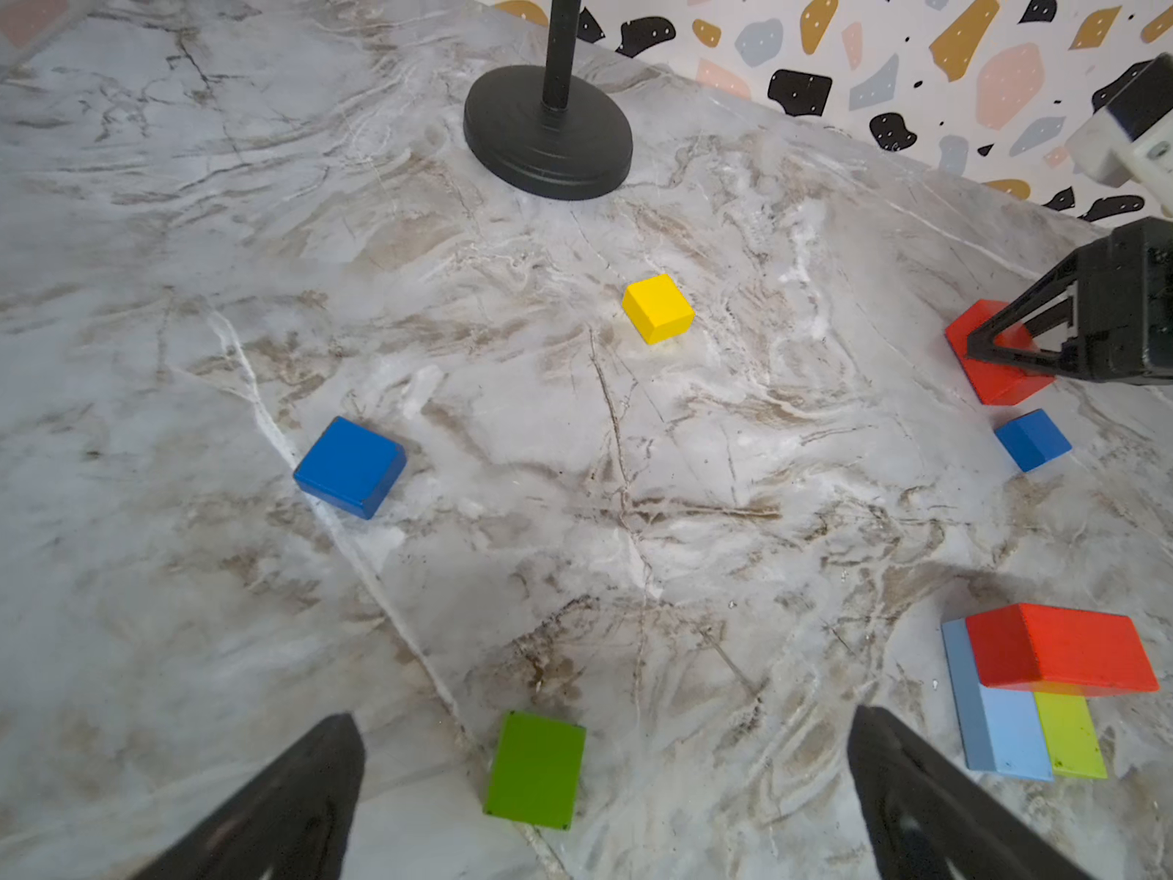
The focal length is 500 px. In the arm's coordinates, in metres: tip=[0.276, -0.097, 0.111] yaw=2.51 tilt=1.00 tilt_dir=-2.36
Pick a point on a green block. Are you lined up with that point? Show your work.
Green block: pixel (532, 793)
Going straight down, the gripper lands at: (542, 755)
Error right in the image ≈ -0.003 m
Error up in the image ≈ -0.010 m
Image right, in the arm's axes = (cos(yaw), sin(yaw)) = (cos(2.51), sin(2.51)) = (-0.807, 0.590)
Image up, in the arm's axes = (-sin(yaw), cos(yaw)) = (-0.590, -0.807)
Move = error right × image right + error up × image up = -0.003 × (-0.807, 0.590) + (-0.010) × (-0.590, -0.807) = (0.008, 0.006) m
Goal = tip + move = (0.276, -0.097) + (0.008, 0.006) = (0.284, -0.091) m
Distance to move = √(0.008² + 0.006²) = 0.010 m
Lined up (within 0.02 m)? 0.010 < 0.02, so yes
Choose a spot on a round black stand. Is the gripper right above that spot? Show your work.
Round black stand: pixel (547, 130)
Going straight down, the gripper lands at: (542, 755)
Error right in the image ≈ -0.018 m
Error up in the image ≈ 0.330 m
Image right, in the arm's axes = (cos(yaw), sin(yaw)) = (cos(2.51), sin(2.51)) = (-0.807, 0.590)
Image up, in the arm's axes = (-sin(yaw), cos(yaw)) = (-0.590, -0.807)
Move = error right × image right + error up × image up = -0.018 × (-0.807, 0.590) + 0.330 × (-0.590, -0.807) = (-0.180, -0.277) m
Goal = tip + move = (0.276, -0.097) + (-0.180, -0.277) = (0.096, -0.374) m
Distance to move = √((-0.180)² + (-0.277)²) = 0.330 m
Lined up (within 0.02 m)? 0.330 ≥ 0.02, so no
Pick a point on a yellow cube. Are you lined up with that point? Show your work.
Yellow cube: pixel (659, 309)
Going straight down, the gripper lands at: (542, 755)
Error right in the image ≈ 0.052 m
Error up in the image ≈ 0.204 m
Image right, in the arm's axes = (cos(yaw), sin(yaw)) = (cos(2.51), sin(2.51)) = (-0.807, 0.590)
Image up, in the arm's axes = (-sin(yaw), cos(yaw)) = (-0.590, -0.807)
Move = error right × image right + error up × image up = 0.052 × (-0.807, 0.590) + 0.204 × (-0.590, -0.807) = (-0.162, -0.134) m
Goal = tip + move = (0.276, -0.097) + (-0.162, -0.134) = (0.114, -0.231) m
Distance to move = √((-0.162)² + (-0.134)²) = 0.210 m
Lined up (within 0.02 m)? 0.210 ≥ 0.02, so no
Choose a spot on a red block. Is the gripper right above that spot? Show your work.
Red block: pixel (1045, 649)
Going straight down, the gripper lands at: (542, 755)
Error right in the image ≈ 0.199 m
Error up in the image ≈ 0.034 m
Image right, in the arm's axes = (cos(yaw), sin(yaw)) = (cos(2.51), sin(2.51)) = (-0.807, 0.590)
Image up, in the arm's axes = (-sin(yaw), cos(yaw)) = (-0.590, -0.807)
Move = error right × image right + error up × image up = 0.199 × (-0.807, 0.590) + 0.034 × (-0.590, -0.807) = (-0.181, 0.090) m
Goal = tip + move = (0.276, -0.097) + (-0.181, 0.090) = (0.095, -0.007) m
Distance to move = √((-0.181)² + 0.090²) = 0.202 m
Lined up (within 0.02 m)? 0.202 ≥ 0.02, so no
